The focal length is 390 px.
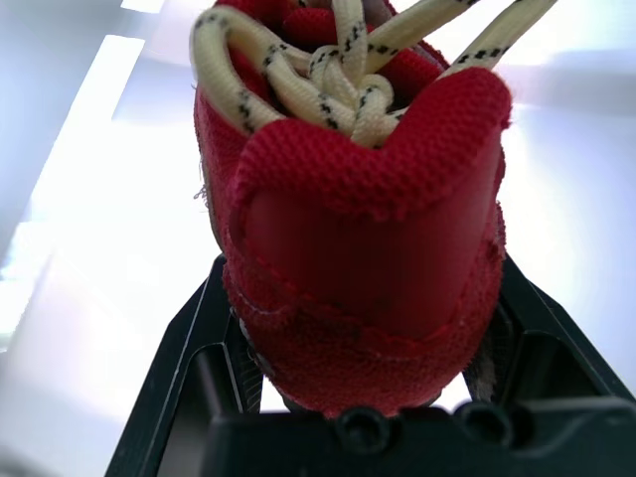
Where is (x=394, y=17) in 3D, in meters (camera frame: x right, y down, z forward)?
(0.013, -0.038, 0.067)

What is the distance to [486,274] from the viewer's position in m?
0.06

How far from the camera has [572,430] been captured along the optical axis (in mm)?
56

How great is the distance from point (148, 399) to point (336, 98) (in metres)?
0.06

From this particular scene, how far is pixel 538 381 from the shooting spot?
0.07 m

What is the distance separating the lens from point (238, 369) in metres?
0.07

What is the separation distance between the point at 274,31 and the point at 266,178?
0.03m

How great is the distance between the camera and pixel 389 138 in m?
0.06

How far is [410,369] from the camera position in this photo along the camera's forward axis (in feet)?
0.21

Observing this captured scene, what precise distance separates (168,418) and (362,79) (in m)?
0.06

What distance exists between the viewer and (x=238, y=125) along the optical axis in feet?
0.19

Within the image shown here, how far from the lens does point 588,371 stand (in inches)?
2.42

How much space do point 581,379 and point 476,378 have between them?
1.8cm

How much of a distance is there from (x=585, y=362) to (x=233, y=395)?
0.06 m

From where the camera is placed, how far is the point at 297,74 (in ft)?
0.21

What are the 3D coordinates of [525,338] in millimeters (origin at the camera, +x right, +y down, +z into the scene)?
(35, 17, 66)

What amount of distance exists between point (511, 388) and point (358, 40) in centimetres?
6.4

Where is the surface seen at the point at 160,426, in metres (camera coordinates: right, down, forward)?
(-0.024, 0.028, 0.058)
